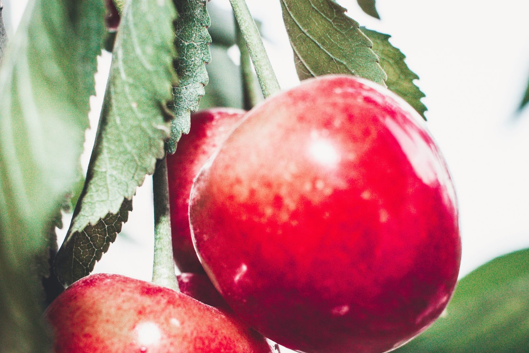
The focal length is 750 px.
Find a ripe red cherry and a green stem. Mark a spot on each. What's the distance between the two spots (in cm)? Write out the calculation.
Ripe red cherry: pixel (331, 219), depth ≈ 5.8 cm
Green stem: pixel (162, 231), depth ≈ 7.0 cm
Difference across the image ≈ 1.5 cm
Depth difference = 7.0 − 5.8 = 1.2 cm
Straight-line distance = √(difference across the image² + depth difference²) = √(1.5² + 1.2²) = 1.9 cm
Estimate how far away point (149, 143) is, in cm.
5.6
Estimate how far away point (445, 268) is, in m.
0.062
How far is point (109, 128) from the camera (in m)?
0.057
